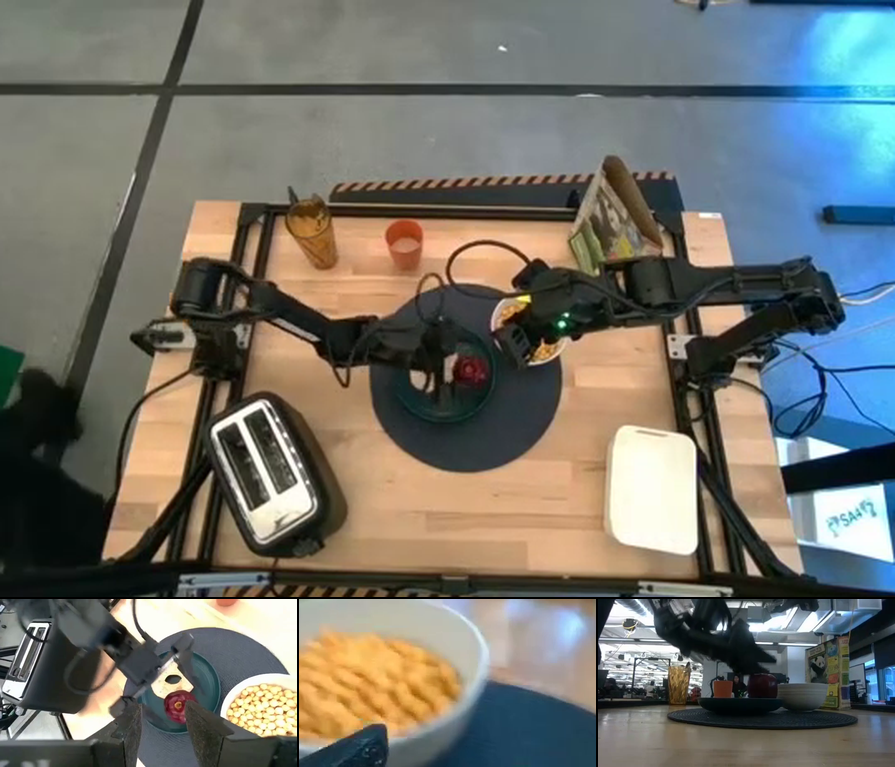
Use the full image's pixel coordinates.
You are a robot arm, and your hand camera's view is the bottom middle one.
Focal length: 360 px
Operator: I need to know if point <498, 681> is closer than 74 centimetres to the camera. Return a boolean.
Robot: True
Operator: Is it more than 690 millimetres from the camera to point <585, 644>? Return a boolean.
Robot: False
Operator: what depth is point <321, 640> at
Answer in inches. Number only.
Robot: 10.2
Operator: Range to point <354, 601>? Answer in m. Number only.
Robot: 0.267
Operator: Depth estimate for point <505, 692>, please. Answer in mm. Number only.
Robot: 293
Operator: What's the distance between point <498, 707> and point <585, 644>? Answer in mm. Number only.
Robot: 144
